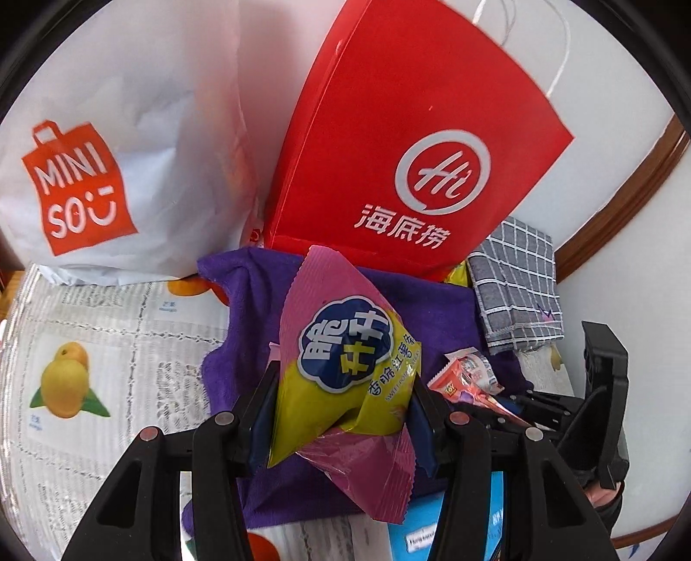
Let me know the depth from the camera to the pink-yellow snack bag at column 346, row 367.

8.9 centimeters or so.

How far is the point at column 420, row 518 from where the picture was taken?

About 12.1 centimeters.

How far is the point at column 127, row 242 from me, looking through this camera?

Estimated at 13.5 centimeters.

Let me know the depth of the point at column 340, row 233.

About 23.0 centimeters.

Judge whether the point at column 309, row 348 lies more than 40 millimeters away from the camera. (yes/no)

Yes

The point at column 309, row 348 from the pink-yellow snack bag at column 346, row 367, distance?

About 1.5 centimeters.

